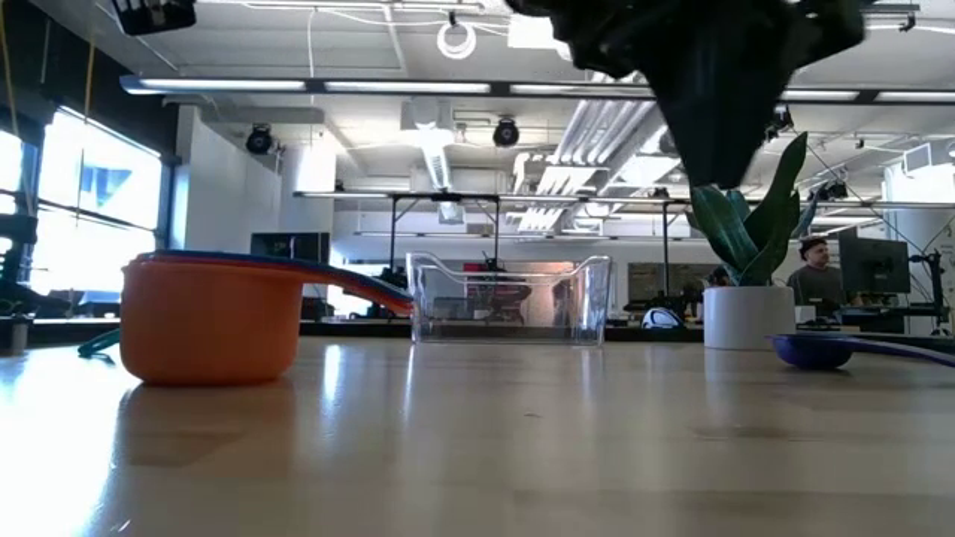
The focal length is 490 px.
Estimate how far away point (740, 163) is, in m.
0.23
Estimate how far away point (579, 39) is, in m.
0.27
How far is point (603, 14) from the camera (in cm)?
25.6
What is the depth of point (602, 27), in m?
0.27
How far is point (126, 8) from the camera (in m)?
0.39
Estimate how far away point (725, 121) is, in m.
0.21
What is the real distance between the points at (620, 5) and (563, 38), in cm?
3.8
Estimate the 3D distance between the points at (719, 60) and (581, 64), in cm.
10.2
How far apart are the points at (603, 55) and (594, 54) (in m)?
0.007
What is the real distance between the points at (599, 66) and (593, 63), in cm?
0.5
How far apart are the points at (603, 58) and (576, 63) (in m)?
0.02
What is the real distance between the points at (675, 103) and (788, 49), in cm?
5.4
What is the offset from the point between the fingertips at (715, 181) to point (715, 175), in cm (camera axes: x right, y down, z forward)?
-0.5, -0.1, -1.0
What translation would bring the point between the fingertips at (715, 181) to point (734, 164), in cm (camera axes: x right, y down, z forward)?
0.9, -0.8, 0.0
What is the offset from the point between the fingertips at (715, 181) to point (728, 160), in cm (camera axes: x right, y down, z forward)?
0.7, -1.0, 0.2
